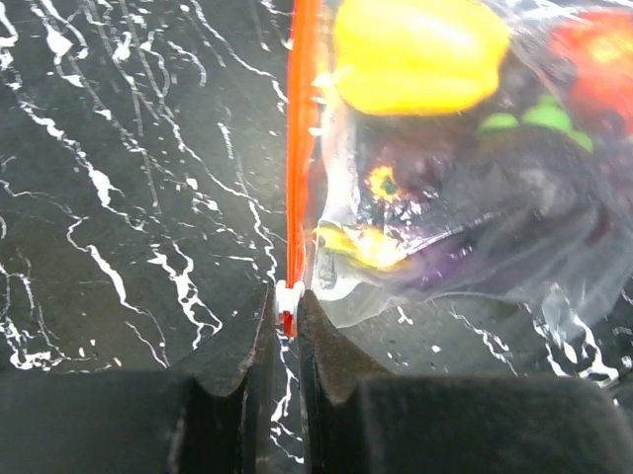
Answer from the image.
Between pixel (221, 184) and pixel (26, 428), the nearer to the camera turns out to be pixel (26, 428).
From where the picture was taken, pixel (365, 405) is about 3.7 cm away.
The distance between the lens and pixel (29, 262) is 31.0 cm.
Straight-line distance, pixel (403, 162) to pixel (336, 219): 5.9 cm.
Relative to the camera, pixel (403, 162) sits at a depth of 29.3 cm.
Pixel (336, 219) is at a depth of 29.7 cm.
